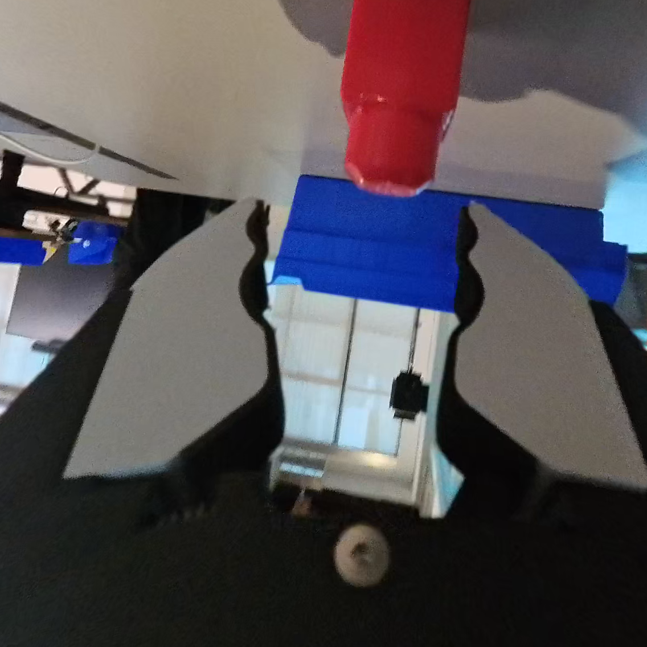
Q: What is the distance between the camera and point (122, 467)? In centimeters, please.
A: Around 6.9 cm.
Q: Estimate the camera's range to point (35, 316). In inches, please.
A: Estimated at 181.8 in.
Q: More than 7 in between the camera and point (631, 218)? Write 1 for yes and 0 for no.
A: 1
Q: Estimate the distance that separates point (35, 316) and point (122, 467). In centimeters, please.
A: Somewhere around 525.0 cm.
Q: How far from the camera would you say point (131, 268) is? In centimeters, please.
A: Looks like 189.0 cm.
